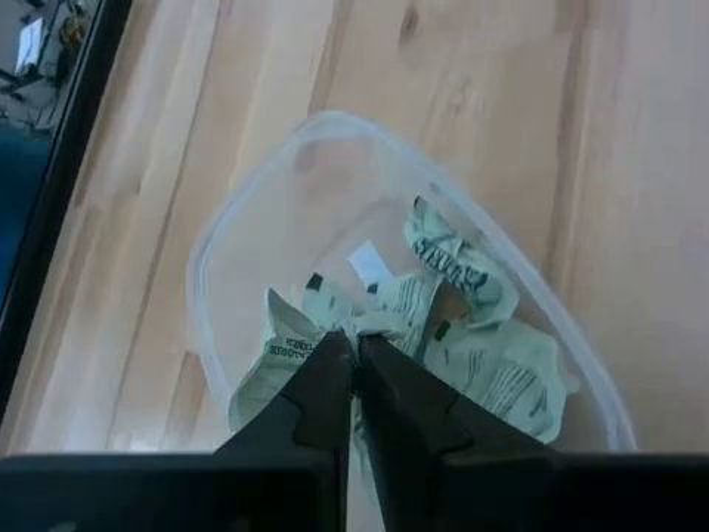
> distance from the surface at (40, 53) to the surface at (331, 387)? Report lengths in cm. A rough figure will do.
Approx. 317 cm.
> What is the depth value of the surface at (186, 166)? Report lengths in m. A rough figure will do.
Approx. 0.27 m.
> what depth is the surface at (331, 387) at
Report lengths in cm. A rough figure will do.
Approx. 8 cm.
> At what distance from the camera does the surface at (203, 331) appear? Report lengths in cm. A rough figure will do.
Approx. 23 cm.
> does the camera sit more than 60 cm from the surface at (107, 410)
Nope.
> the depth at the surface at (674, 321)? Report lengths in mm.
Approx. 135 mm.
